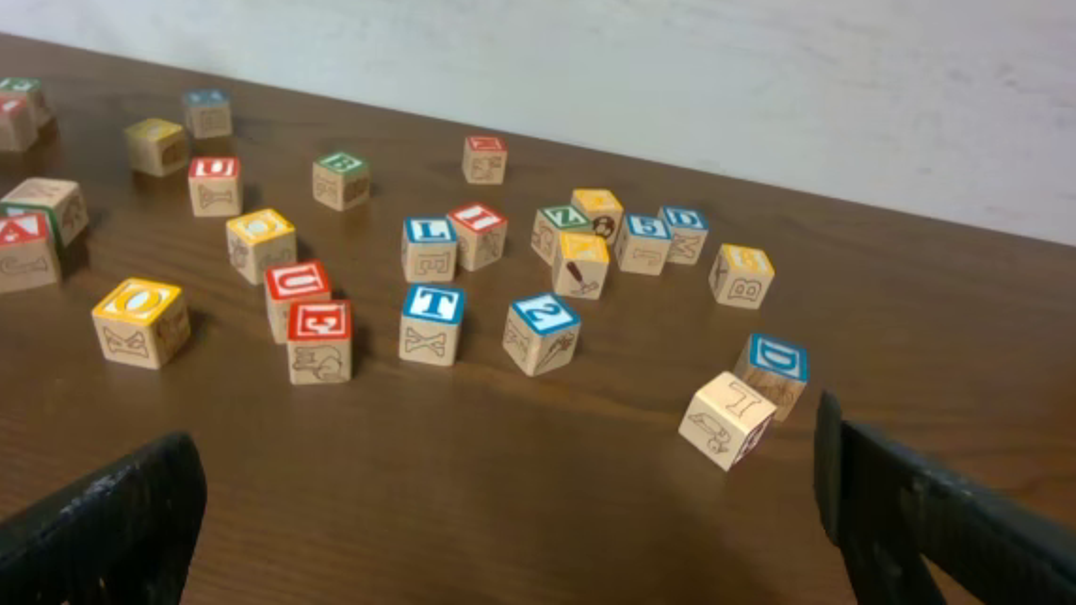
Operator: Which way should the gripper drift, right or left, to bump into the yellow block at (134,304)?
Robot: left
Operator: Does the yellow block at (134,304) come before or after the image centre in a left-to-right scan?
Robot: before
